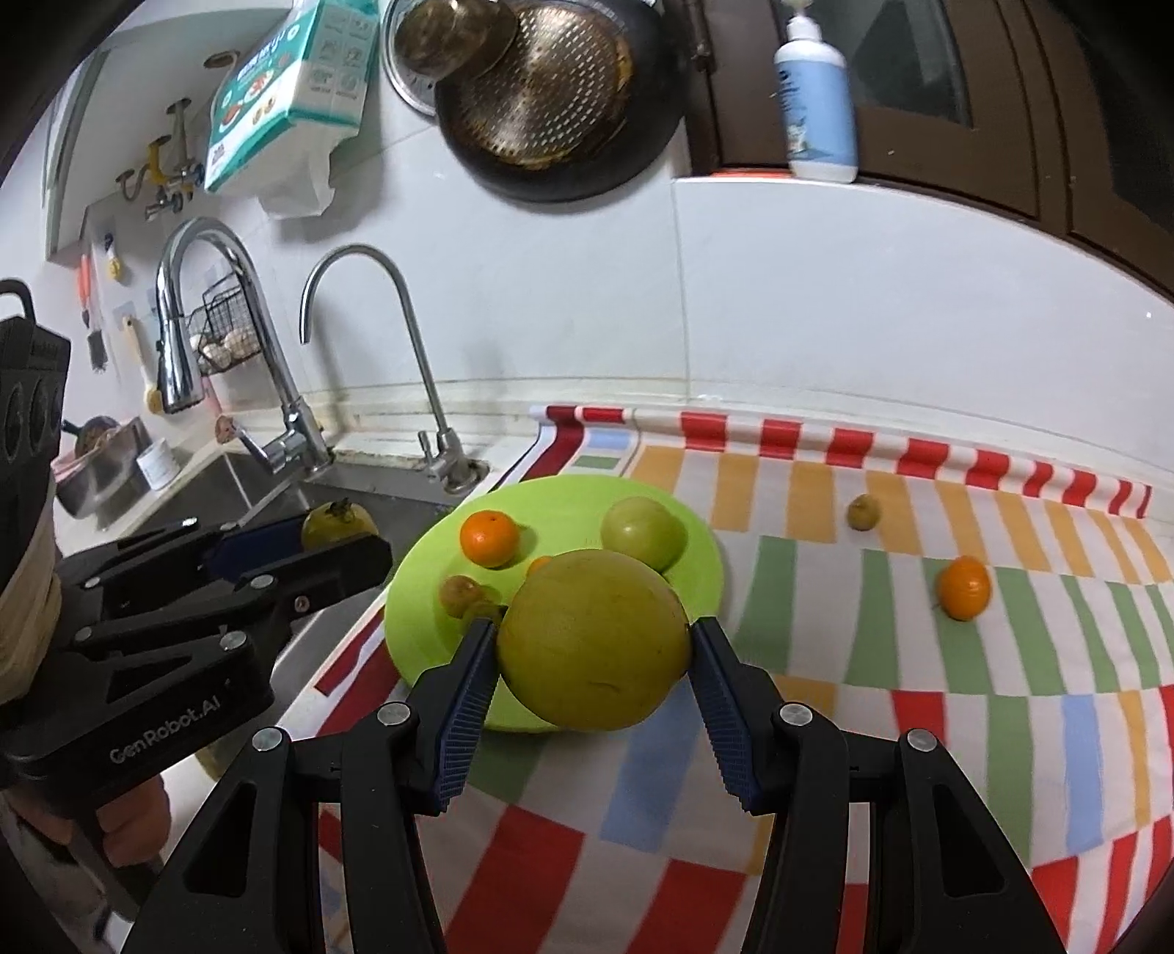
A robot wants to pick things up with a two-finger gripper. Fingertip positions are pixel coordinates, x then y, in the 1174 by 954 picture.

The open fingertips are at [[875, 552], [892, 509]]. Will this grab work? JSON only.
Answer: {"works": false, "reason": "slips"}

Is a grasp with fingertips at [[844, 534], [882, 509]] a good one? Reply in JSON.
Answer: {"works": true}

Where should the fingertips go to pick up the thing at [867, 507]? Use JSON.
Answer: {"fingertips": [[839, 519], [885, 522]]}

